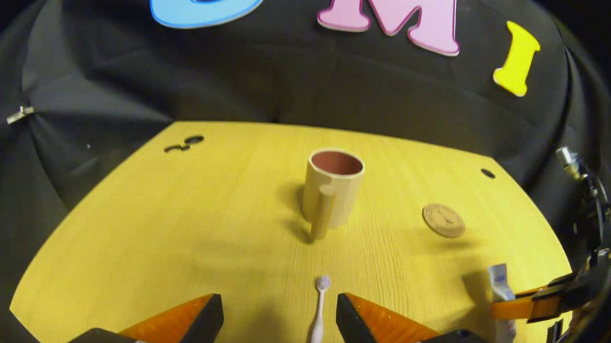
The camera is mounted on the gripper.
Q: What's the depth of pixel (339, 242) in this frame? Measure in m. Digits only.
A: 0.301
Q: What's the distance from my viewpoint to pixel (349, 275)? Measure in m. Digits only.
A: 0.251
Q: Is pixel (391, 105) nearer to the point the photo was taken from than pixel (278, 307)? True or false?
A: False.
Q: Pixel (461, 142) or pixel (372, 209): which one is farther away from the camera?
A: pixel (461, 142)
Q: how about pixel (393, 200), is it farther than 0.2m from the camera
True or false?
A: True.
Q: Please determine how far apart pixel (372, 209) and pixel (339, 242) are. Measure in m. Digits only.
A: 0.103
